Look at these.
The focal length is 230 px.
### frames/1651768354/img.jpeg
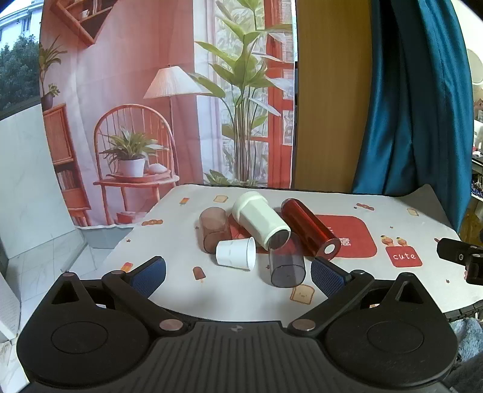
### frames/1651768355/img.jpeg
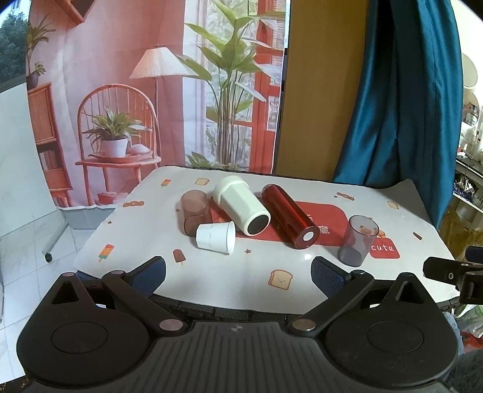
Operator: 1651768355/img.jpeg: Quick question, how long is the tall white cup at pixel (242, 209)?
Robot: I'd put the tall white cup at pixel (242, 209) at 15.0 centimeters.
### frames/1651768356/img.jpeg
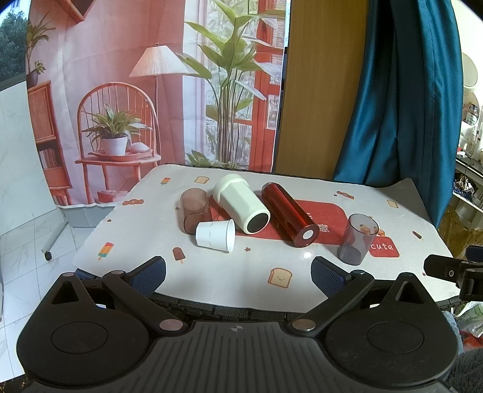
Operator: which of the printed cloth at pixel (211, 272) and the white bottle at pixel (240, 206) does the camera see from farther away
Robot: That's the white bottle.
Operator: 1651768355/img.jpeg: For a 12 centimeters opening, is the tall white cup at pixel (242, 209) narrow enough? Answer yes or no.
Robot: yes
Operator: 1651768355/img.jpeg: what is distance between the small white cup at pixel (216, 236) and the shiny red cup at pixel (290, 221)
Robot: The distance is about 16.7 centimeters.
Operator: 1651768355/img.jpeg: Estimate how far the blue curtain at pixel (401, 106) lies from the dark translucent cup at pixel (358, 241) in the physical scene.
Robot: Estimated: 45.7 centimeters.
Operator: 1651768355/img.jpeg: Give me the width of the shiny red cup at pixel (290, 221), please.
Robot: About 6.6 centimeters across.
